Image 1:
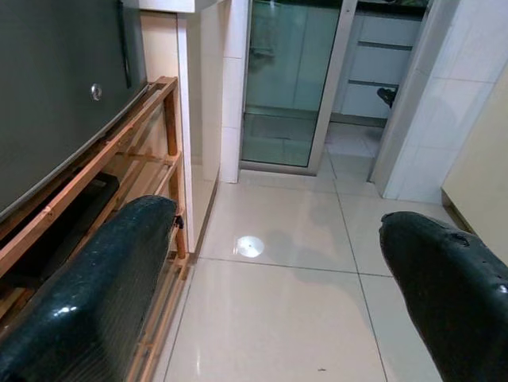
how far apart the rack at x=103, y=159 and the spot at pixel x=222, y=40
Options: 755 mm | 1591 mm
755 mm

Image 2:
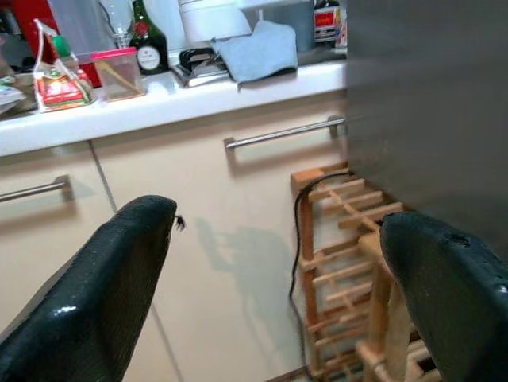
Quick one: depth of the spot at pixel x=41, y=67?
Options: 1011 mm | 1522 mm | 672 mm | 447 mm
447 mm

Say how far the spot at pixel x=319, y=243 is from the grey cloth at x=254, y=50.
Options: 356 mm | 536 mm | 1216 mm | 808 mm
356 mm

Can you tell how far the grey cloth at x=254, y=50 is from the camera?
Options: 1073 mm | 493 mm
493 mm

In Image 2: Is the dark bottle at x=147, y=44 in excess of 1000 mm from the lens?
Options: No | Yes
No

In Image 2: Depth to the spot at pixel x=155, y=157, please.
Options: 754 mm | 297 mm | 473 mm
473 mm

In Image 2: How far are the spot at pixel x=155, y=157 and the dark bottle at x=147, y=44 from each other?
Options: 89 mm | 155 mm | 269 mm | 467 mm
467 mm

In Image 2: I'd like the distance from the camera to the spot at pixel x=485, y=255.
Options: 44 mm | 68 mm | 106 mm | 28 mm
68 mm

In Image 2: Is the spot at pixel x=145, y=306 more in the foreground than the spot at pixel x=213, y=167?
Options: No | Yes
Yes

